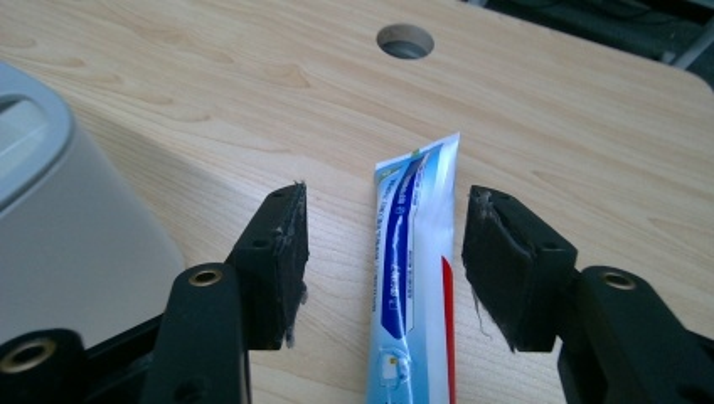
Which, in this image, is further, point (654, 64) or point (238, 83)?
point (654, 64)

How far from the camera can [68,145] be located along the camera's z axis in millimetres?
102

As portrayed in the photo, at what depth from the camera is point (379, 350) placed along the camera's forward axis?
149mm

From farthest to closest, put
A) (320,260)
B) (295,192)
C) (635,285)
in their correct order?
(320,260), (295,192), (635,285)

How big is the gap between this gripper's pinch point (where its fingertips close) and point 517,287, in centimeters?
4.4

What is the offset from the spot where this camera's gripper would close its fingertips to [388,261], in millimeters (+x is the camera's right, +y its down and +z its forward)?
(6, 19, 56)

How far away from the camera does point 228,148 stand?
0.24 meters

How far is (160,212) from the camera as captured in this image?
0.709ft

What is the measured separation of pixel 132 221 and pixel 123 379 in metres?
0.09

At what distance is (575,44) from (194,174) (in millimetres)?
335

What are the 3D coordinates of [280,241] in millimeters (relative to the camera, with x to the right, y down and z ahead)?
(-16, 8, 79)

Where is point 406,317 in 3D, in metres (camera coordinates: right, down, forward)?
(0.022, 0.048, 0.155)

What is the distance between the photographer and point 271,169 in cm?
23.6

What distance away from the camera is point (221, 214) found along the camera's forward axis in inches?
8.55

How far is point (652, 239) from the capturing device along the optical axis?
224 mm

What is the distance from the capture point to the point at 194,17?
0.31 m

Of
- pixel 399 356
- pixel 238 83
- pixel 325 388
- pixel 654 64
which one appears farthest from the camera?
pixel 654 64

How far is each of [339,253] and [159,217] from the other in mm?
109

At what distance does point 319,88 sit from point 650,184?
0.24 m

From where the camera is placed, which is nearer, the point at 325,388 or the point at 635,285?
the point at 635,285

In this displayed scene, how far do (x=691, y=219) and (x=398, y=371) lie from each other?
0.740 ft

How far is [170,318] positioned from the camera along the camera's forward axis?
0.198 feet

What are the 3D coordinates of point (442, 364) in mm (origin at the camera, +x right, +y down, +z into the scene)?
(36, 67, 151)

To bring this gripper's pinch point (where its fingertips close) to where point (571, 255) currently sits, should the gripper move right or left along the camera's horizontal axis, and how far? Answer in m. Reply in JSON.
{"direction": "right", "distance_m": 0.034}

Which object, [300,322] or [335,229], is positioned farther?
[335,229]

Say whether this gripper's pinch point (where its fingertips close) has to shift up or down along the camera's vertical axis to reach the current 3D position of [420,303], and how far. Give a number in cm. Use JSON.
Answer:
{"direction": "down", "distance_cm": 3.6}

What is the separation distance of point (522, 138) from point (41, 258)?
0.885ft
